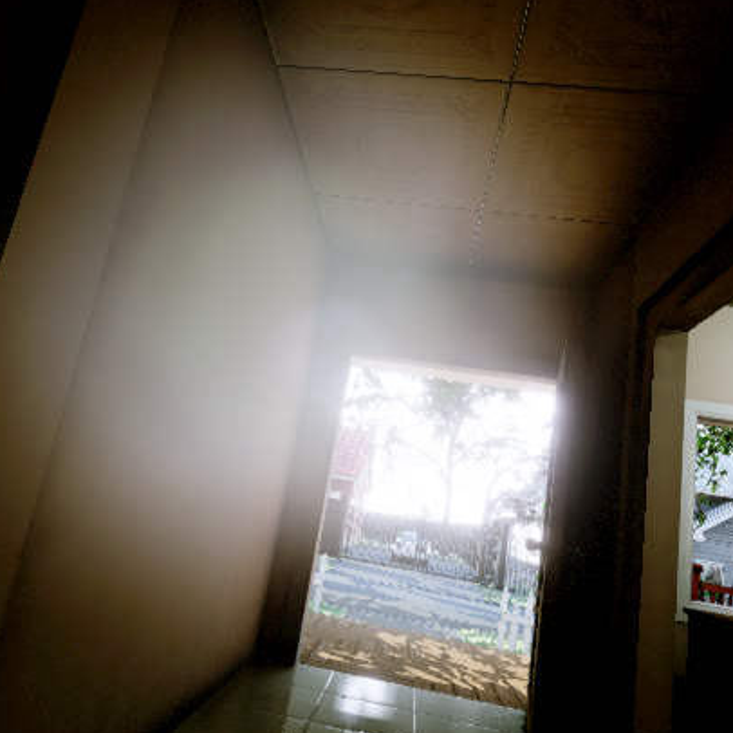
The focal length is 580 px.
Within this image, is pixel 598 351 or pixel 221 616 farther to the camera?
pixel 598 351

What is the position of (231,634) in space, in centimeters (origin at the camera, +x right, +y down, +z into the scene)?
(-72, 143, 303)

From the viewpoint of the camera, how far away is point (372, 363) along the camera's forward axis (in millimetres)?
7035

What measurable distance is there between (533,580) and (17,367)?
80.9 ft

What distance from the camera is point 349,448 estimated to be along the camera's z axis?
107 ft

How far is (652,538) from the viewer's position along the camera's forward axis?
2.60 m

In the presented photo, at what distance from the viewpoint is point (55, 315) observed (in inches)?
47.9

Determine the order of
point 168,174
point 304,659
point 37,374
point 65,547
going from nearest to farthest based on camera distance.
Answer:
point 37,374 < point 65,547 < point 168,174 < point 304,659

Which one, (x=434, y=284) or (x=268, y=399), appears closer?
(x=268, y=399)

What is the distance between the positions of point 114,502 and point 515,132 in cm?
230

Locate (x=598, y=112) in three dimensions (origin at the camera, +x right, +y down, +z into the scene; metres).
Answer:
(0.98, -1.07, 2.51)

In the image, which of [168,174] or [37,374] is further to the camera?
[168,174]

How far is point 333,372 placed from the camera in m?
4.11

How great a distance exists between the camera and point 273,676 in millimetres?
3343

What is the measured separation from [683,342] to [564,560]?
1612mm

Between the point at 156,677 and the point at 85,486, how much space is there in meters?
1.05

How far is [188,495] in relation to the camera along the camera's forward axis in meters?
2.19

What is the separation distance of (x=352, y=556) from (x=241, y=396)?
24.5 metres

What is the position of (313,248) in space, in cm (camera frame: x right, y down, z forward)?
(-34, -75, 368)

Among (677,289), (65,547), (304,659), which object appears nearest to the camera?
(65,547)

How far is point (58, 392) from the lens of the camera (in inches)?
49.6

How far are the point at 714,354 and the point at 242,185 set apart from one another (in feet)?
11.0

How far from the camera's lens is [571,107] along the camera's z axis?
250cm
